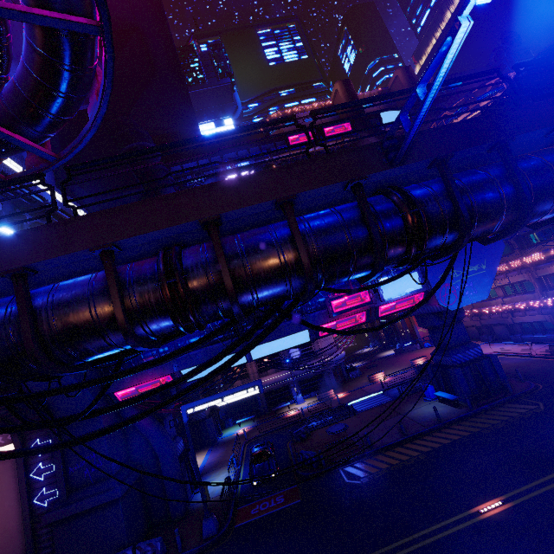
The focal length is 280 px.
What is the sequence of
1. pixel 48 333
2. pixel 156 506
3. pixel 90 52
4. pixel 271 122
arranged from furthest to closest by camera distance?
pixel 156 506 > pixel 90 52 > pixel 271 122 > pixel 48 333

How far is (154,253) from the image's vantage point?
568cm

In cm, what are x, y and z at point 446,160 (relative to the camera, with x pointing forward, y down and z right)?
(578, -243, 353)

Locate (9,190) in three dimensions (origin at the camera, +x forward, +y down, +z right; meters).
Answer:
(5.33, -1.66, -5.15)

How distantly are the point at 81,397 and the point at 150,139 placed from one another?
4578 cm

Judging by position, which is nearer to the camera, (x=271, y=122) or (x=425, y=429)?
(x=271, y=122)

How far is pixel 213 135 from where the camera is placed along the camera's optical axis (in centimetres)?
579

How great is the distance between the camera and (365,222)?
5.59m

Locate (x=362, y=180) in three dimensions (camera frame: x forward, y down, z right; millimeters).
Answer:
(5562, -1938, 1712)

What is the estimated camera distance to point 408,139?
506 centimetres

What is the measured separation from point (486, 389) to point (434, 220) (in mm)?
23515

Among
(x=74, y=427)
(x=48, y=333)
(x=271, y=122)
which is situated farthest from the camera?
(x=74, y=427)

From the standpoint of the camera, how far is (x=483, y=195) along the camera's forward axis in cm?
595

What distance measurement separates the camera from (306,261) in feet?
17.3

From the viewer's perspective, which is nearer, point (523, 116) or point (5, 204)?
point (523, 116)

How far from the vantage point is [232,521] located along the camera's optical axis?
1697cm

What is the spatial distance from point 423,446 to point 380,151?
66.5ft

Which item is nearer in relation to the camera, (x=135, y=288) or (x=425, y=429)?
(x=135, y=288)

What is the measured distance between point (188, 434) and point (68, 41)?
18.8 m

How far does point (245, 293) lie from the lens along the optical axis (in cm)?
543

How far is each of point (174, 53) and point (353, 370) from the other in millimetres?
71246

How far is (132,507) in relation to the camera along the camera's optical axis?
57.5 feet

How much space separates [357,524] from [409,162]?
16.5 m
